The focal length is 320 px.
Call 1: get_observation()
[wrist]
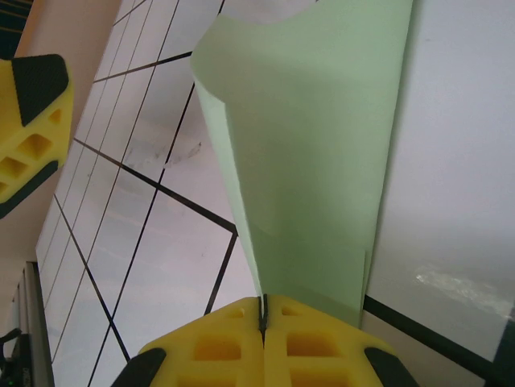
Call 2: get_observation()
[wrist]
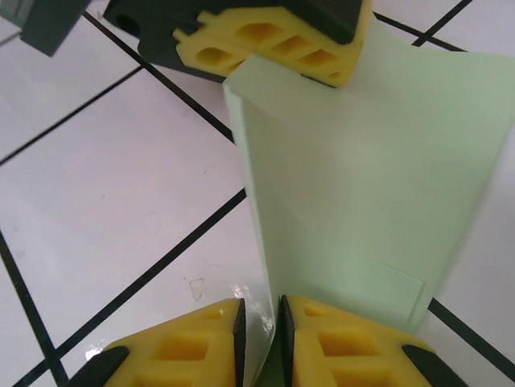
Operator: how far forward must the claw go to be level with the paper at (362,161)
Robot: About 45 millimetres
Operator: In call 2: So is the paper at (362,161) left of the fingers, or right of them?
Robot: Right
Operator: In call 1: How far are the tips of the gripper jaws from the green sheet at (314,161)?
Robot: About 50 millimetres
